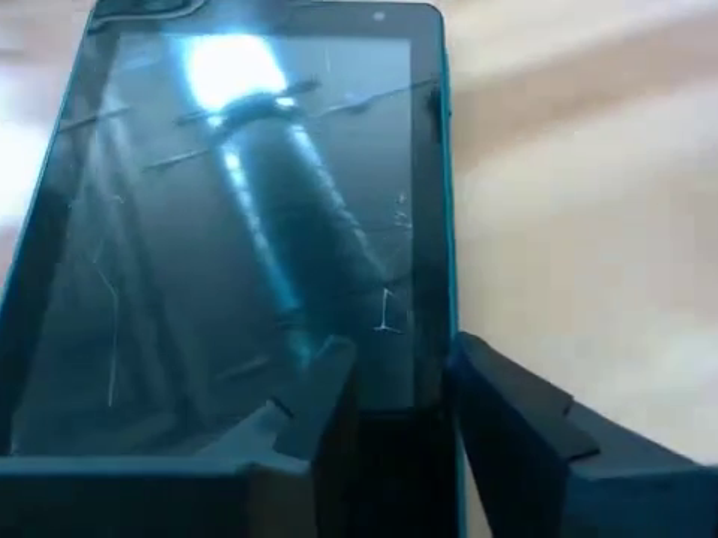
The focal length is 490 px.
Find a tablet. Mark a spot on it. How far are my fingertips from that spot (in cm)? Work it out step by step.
Where the fingertips would meet: at (408, 358), depth ≈ 11.0 cm
Tablet: at (237, 226), depth ≈ 12.6 cm
Ahead = object depth - fingertip depth = 12.6 - 11.0 = 1.6 cm
Right of the fingertips ≈ -4.3 cm
Down from the fingertips ≈ -3.1 cm
Straight-line distance = √(ahead² + right² + down²) = √(1.6² + (-4.3)² + (-3.1)²) = 5.5 cm
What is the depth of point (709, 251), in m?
0.125
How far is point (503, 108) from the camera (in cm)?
14.4
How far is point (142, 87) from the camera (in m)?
0.140
